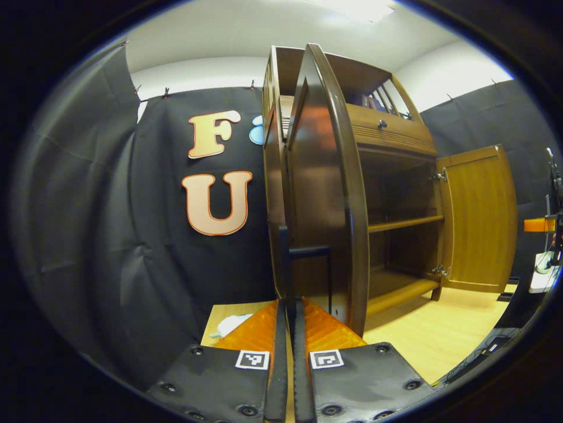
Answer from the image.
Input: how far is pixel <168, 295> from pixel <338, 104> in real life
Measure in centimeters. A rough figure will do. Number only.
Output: 101
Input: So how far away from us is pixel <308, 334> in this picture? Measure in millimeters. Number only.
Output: 80
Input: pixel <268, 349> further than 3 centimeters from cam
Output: Yes
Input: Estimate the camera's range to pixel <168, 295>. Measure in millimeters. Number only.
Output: 709
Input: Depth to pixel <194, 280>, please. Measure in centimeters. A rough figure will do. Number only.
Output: 80
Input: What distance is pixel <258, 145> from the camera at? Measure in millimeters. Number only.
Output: 841
